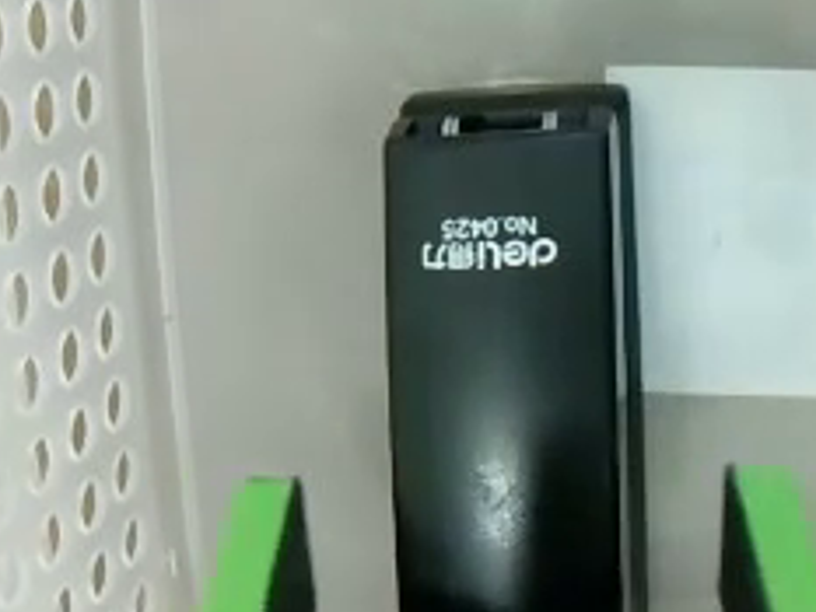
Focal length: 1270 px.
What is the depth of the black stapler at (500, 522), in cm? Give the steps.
True span ≈ 3.0 cm
Opposite edges: (392, 527), (641, 516)
Apparent span = √((641 - 392)² + (527 - 516)²) = 249 px
Distance from the camera = focal length · true span / apparent span = 1270 · 3.0 / 249 = 15.3 cm
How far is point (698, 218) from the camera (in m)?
0.19
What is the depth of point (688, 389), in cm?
19.2
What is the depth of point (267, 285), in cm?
19.8
